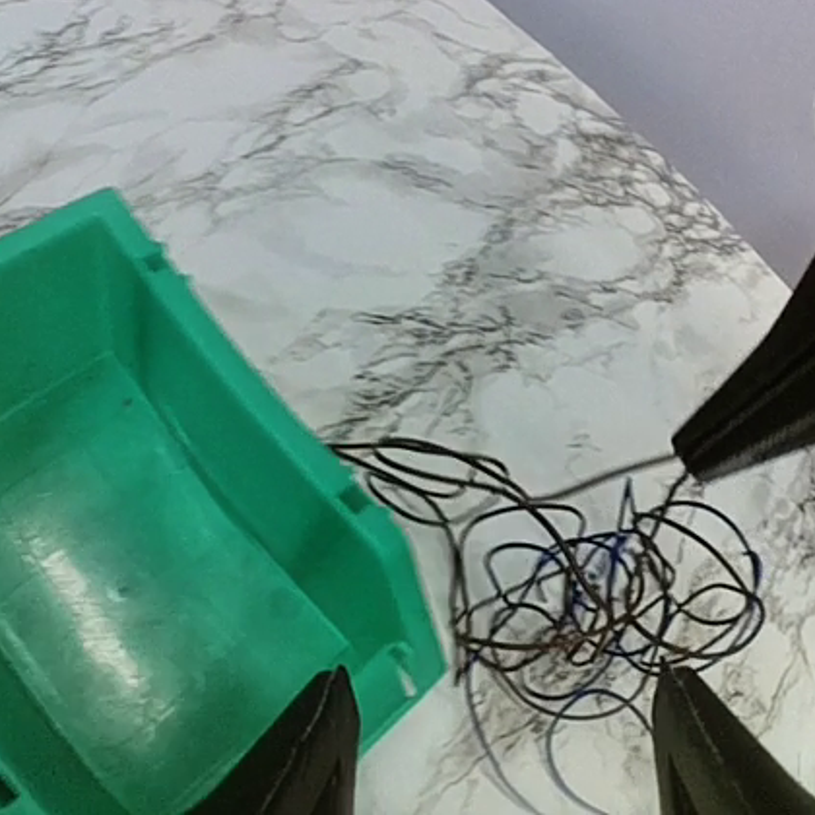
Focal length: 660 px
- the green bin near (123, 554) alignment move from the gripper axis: left by 5.1 inches; down by 2.0 inches
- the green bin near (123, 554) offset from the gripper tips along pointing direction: 3.3 inches
